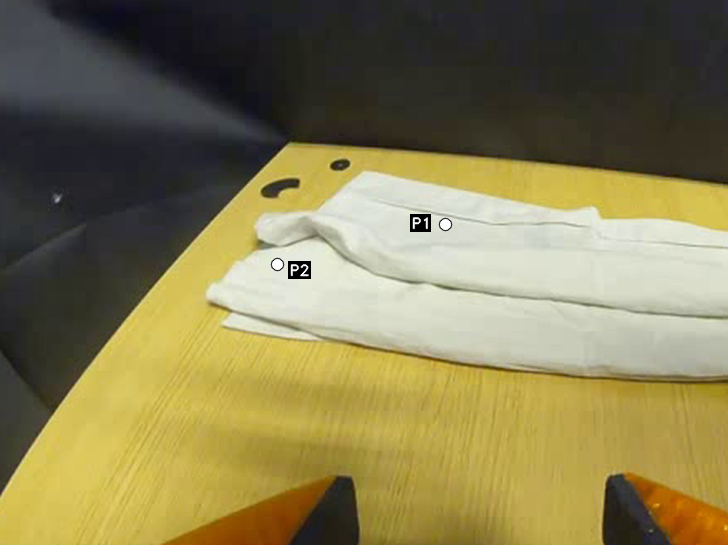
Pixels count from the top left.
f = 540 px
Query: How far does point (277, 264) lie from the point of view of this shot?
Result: 44.3 cm
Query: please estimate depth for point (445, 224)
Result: 47.8 cm
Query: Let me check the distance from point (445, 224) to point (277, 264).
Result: 15.7 cm
